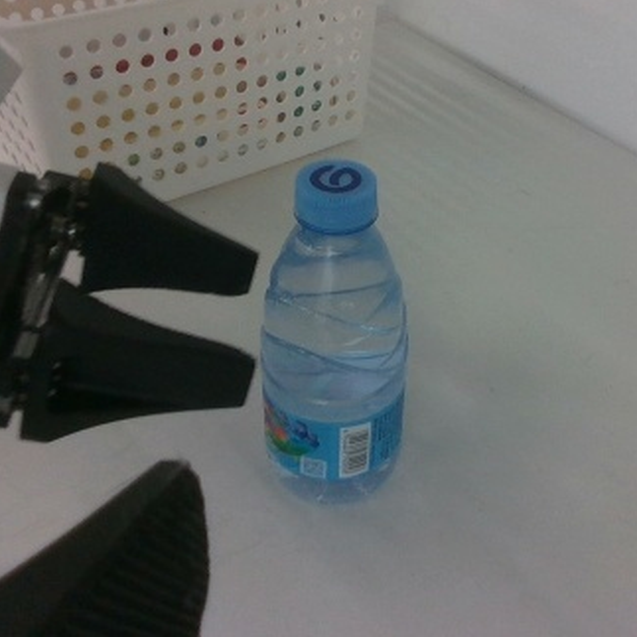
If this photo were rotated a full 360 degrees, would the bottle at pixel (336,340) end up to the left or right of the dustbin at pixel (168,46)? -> right
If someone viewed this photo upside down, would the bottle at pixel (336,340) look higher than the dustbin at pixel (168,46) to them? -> yes
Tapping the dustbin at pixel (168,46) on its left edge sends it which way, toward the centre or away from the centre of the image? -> toward the centre
